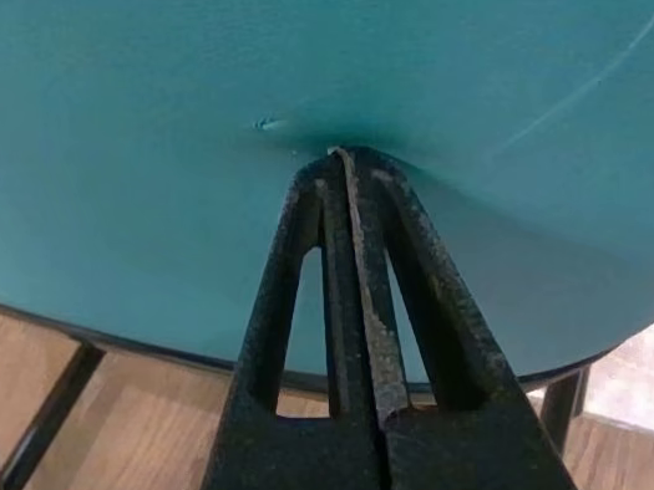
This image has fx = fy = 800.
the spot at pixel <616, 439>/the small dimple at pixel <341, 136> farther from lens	the spot at pixel <616, 439>
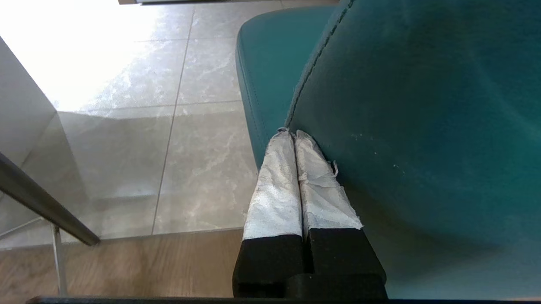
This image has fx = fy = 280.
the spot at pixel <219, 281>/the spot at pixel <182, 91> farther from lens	the spot at pixel <182, 91>
